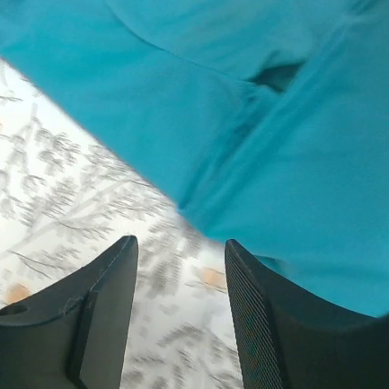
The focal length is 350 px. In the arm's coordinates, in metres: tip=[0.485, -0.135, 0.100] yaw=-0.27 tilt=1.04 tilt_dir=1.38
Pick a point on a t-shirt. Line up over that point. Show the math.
T-shirt: at (351, 164)
Spot straight below the gripper: (198, 250)
Error right in the picture ≈ 0.096 m
Error up in the picture ≈ 0.051 m
Picture right, in the arm's axes = (cos(yaw), sin(yaw)) = (cos(-0.27), sin(-0.27)) = (0.964, -0.267)
Picture up, in the arm's axes = (-sin(yaw), cos(yaw)) = (0.267, 0.964)
Move = error right × picture right + error up × picture up = 0.096 × (0.964, -0.267) + 0.051 × (0.267, 0.964) = (0.106, 0.024) m
Goal = tip + move = (0.485, -0.135) + (0.106, 0.024) = (0.591, -0.111) m
Distance to move = √(0.106² + 0.024²) = 0.109 m
Lined up to begin with (within 0.02 m)? 0.109 ≥ 0.02, so no
